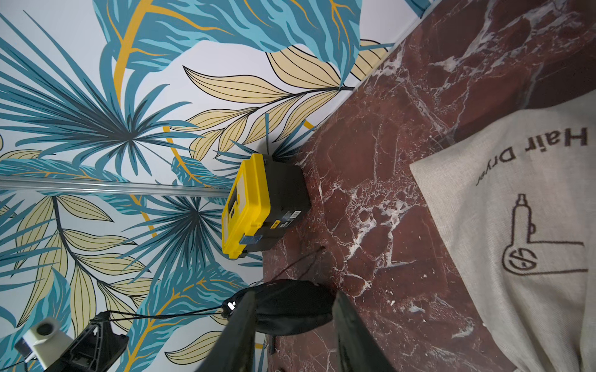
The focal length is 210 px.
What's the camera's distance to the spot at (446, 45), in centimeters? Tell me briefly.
Estimated at 30.2 centimetres.
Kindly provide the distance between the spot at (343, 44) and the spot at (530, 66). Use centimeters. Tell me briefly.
~26.8 centimetres
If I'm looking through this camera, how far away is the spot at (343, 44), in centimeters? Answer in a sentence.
It's roughly 39.8 centimetres from the lens.
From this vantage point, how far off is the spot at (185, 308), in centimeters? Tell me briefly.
75.5 centimetres from the camera.
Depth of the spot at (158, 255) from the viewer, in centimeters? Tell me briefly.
Around 77.4 centimetres.
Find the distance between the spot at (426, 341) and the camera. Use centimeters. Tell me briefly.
Close to 30.0 centimetres.
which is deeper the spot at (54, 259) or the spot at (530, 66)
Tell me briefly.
The spot at (54, 259), I'd say.
